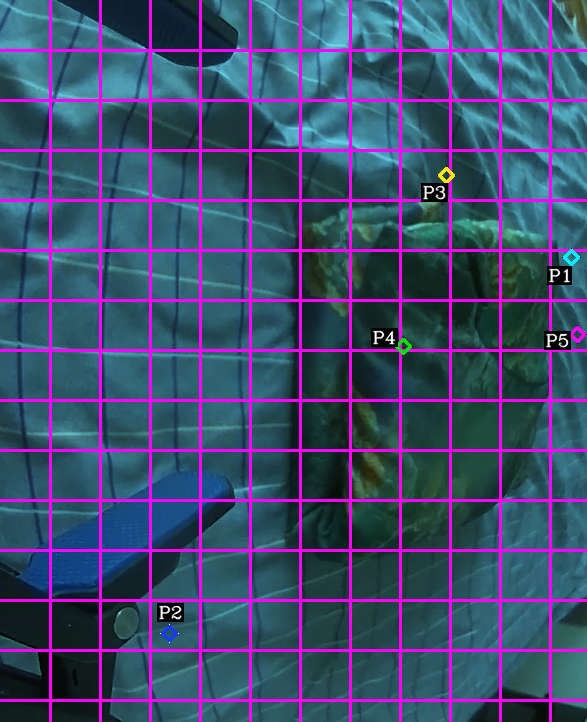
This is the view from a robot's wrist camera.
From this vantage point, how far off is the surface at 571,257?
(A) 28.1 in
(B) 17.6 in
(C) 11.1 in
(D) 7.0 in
A

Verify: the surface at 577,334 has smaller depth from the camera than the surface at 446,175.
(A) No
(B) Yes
A

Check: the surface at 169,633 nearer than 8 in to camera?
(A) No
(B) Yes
A

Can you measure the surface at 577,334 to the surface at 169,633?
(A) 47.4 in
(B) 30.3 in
B

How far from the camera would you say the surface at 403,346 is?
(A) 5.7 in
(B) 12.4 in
B

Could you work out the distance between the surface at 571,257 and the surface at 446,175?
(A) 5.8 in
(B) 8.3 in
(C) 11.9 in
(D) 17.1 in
D

